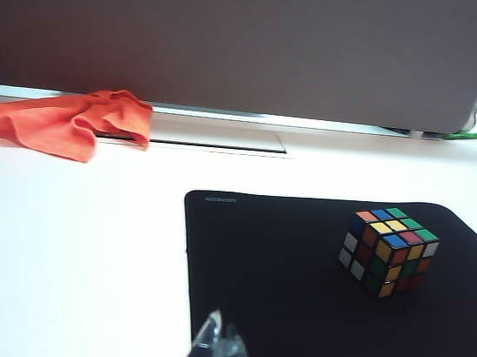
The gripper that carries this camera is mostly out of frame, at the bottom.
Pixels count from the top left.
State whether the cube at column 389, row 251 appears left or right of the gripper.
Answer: right
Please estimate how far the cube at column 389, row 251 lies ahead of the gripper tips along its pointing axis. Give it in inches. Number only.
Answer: 8
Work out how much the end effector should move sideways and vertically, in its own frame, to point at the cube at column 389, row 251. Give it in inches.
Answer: right 5 / down 5
